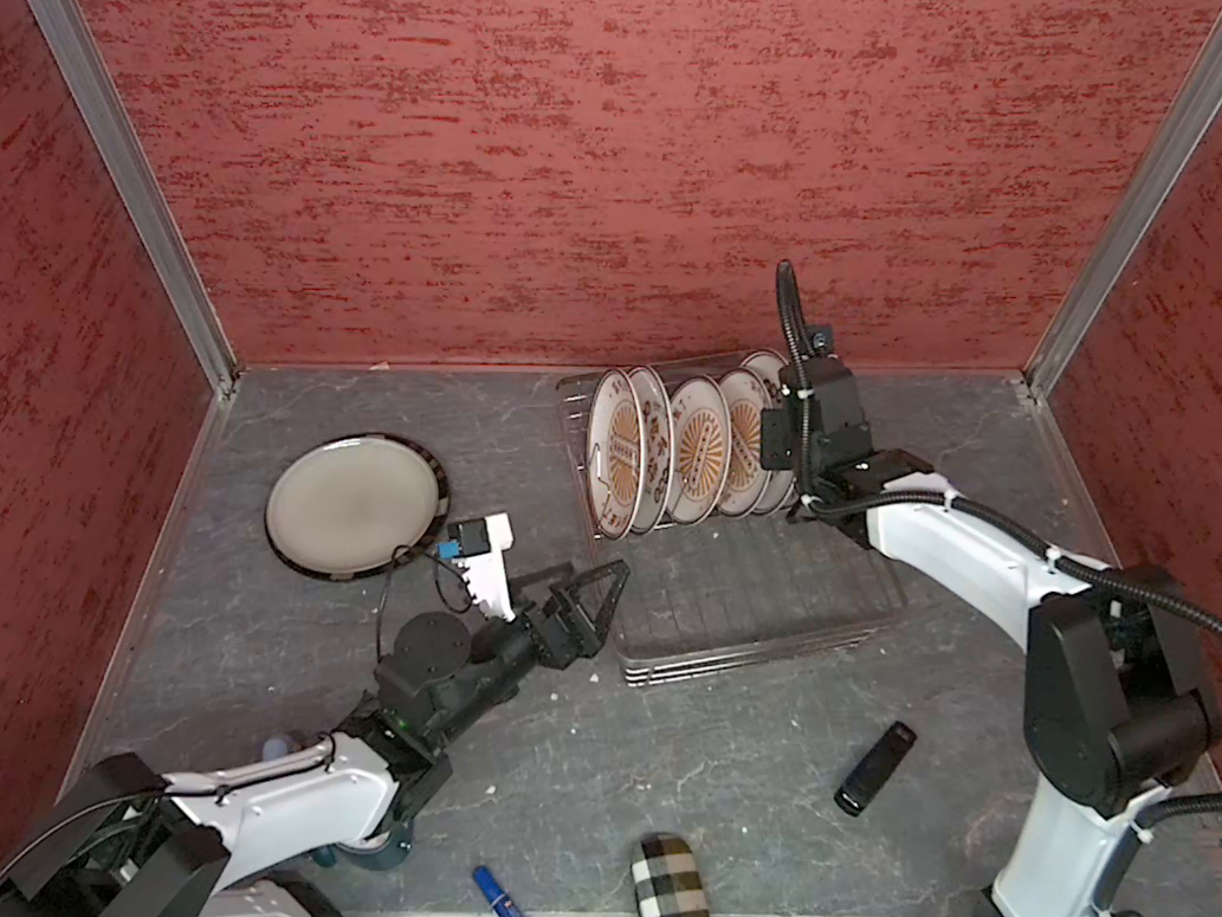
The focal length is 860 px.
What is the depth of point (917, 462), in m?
0.699
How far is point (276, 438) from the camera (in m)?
1.170
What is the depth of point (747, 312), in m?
1.201
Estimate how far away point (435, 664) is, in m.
0.626
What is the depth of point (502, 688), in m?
0.711
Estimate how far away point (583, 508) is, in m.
1.068
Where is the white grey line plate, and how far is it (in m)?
(349, 505), 1.063 m
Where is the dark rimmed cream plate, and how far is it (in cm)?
(349, 507), 106.2 cm
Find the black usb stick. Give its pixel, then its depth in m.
(854, 794), 0.837 m
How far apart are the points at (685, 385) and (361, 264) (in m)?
0.461
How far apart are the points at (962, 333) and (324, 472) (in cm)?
90.9
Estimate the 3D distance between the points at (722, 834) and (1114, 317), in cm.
83.9
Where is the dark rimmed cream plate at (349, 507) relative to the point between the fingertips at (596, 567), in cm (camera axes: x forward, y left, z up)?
26.5, 30.6, 4.0
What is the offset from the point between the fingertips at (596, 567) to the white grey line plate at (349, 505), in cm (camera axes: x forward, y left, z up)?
26.6, 30.7, 4.1
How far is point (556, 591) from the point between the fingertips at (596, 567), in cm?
10.3
